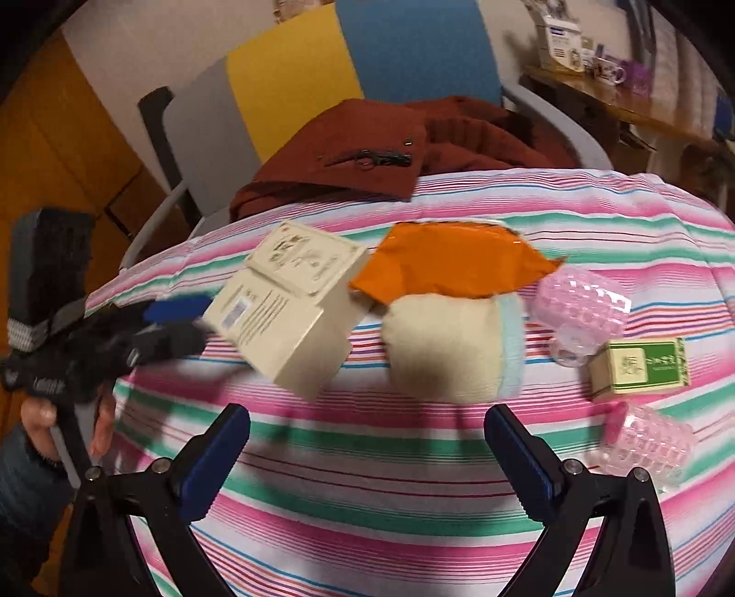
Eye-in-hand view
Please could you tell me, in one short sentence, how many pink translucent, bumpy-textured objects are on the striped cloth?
There are two pink translucent, bumpy-textured objects on the cloth.
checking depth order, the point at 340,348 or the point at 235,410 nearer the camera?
the point at 235,410
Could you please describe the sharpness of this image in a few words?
Slightly soft, with some blur
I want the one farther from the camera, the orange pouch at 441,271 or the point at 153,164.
the point at 153,164
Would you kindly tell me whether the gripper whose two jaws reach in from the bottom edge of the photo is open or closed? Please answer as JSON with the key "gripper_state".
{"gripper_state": "open"}
